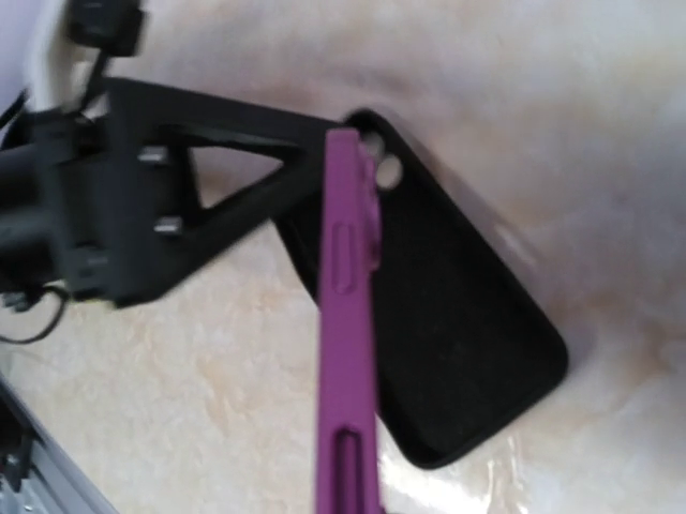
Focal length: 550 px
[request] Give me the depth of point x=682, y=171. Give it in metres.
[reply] 0.165 m
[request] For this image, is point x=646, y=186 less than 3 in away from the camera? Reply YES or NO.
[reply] NO
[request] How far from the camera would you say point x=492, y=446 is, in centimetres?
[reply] 19.1 cm
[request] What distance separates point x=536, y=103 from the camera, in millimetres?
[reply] 203 mm
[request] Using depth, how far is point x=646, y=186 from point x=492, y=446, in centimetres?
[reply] 10.8 cm
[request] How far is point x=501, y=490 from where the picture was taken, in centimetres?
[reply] 18.6 cm
